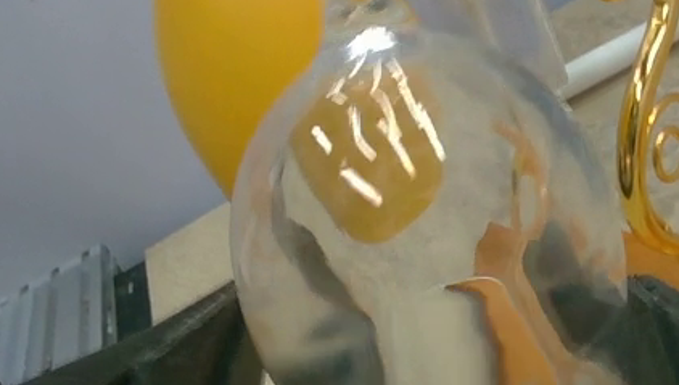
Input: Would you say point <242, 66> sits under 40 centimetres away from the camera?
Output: yes
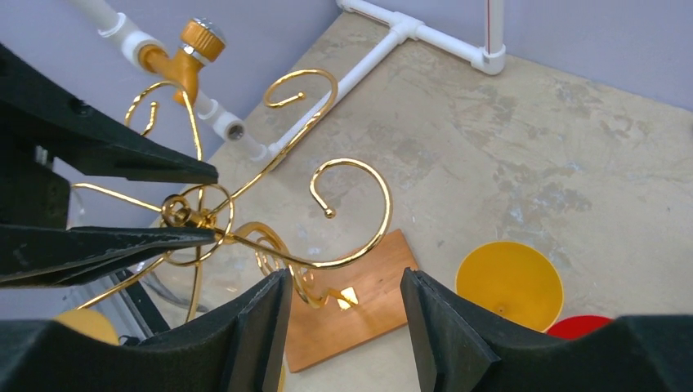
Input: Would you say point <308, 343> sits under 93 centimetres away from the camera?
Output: yes
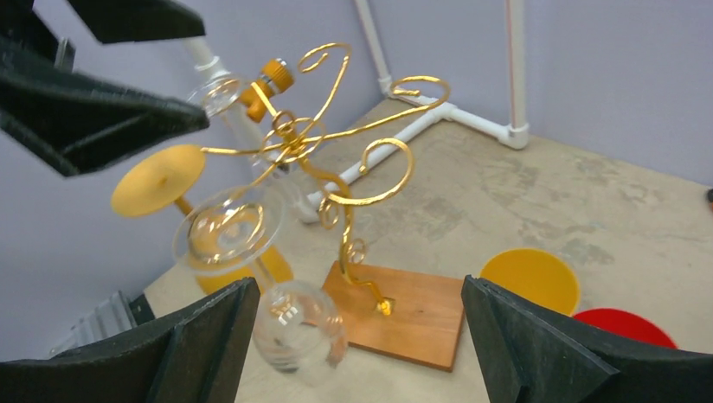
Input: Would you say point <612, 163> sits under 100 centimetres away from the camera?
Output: yes
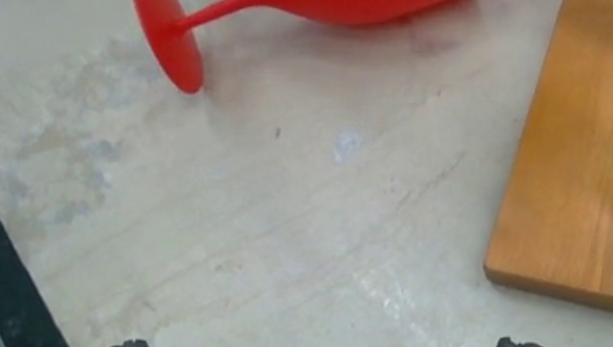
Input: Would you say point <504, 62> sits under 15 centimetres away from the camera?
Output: no
